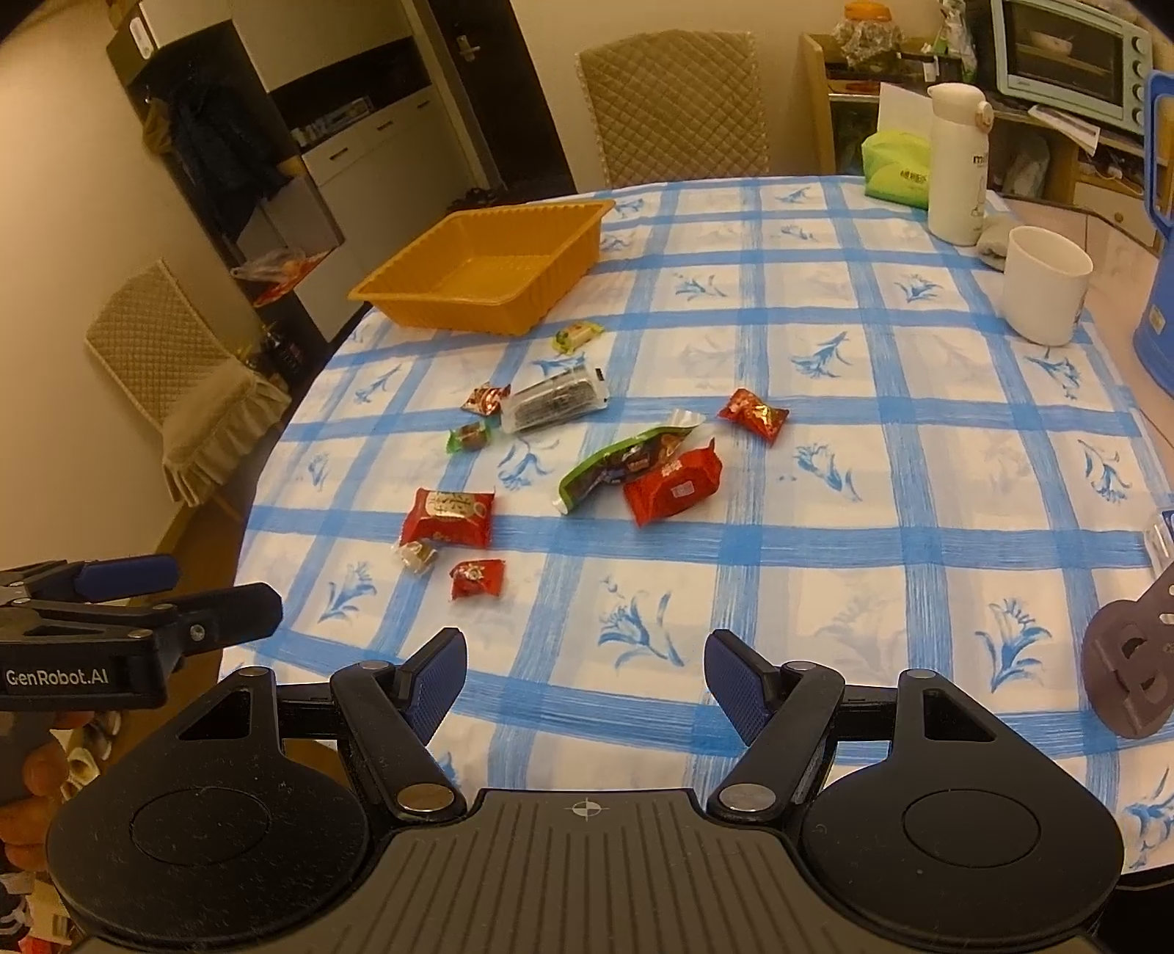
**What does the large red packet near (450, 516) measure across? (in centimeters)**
about 3.6 centimeters

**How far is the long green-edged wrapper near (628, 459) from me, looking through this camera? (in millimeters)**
about 358 millimeters

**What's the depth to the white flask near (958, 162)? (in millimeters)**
about 380 millimeters

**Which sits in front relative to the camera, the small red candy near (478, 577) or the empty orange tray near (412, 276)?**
the small red candy

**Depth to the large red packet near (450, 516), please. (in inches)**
about 14.3 inches

